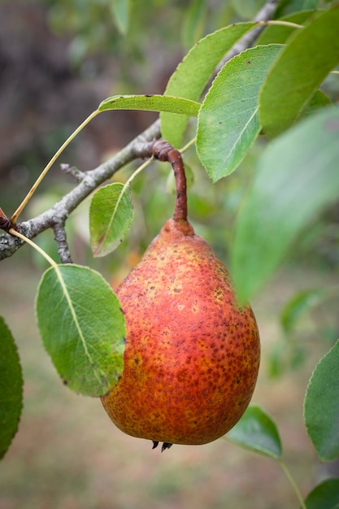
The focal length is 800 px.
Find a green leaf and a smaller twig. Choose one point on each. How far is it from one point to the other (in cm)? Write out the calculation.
Green leaf: at (232, 111), depth ≈ 34.4 cm
Smaller twig: at (50, 165), depth ≈ 36.6 cm
Offset across the image ≈ 8.4 cm
Depth offset = 36.6 − 34.4 = 2.2 cm
Straight-line distance = √(offset across the image² + depth offset²) = √(8.4² + 2.2²) = 8.7 cm
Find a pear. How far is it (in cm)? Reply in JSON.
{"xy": [182, 344], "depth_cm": 34.8}
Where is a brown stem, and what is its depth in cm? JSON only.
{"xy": [179, 175], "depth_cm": 38.4}
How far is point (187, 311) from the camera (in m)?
0.35
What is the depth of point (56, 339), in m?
0.33
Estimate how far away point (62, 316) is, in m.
0.33
